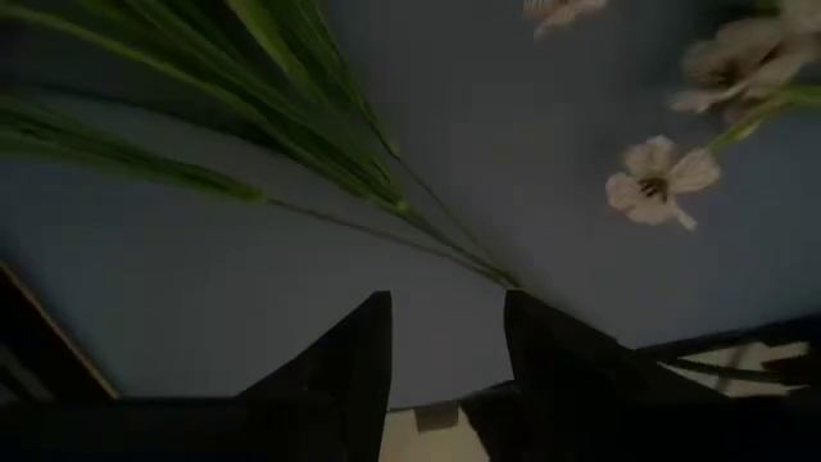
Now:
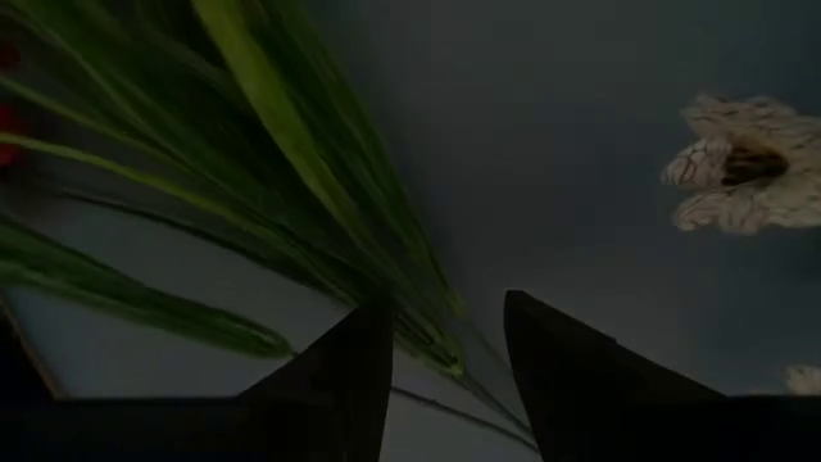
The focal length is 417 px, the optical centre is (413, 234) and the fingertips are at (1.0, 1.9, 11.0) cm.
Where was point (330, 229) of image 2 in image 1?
[284, 89]
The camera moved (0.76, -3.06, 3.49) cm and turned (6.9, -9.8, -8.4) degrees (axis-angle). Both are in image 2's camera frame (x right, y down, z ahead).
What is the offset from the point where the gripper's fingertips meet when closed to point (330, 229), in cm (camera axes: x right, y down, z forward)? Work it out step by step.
In image 1: (284, 89)
Lens distortion: small
With the camera's turn undone = (284, 89) rotated by (-6.9, 9.8, 8.4) degrees = (379, 136)
Parallax in y = 136 - 229 = -93 px
Pixels from centre = 136 - 234 = -98 px
Depth = (focal length * move down - pixels from centre * move ahead) / parallax = (417 * (-3.06) - (-98) * 3.49) / (-93) = (-1276.02 - (-342.02)) / (-93) = -934 / (-93) = 10.0 cm
Right of the camera = (x - centre x) * depth / focal length = (330 - 413) * 10.0 / 417 = -2.0 cm
Down from the camera = (y - centre y) * depth / focal length = (229 - 234) * 10.0 / 417 = -0.1 cm
Offset = (right, down, depth) - fingertips = (-2.0, -0.1, 10.0) - (1.0, 1.9, 11.0) = (-3.0, -2.0, -1.0) cm
Is that point where the fingertips would close? no
